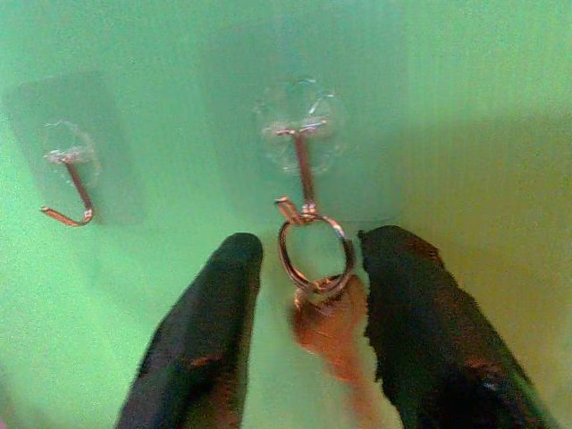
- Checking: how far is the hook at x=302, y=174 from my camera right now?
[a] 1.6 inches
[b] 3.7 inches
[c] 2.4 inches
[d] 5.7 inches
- [b] 3.7 inches
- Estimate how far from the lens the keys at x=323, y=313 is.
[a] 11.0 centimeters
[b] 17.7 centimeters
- [a] 11.0 centimeters
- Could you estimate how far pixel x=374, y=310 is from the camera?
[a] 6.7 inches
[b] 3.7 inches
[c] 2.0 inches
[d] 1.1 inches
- [b] 3.7 inches
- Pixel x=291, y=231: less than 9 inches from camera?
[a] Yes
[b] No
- [a] Yes
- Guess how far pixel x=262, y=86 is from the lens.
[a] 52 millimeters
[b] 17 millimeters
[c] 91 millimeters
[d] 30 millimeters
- [c] 91 millimeters
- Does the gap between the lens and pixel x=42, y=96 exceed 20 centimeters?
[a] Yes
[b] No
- [b] No
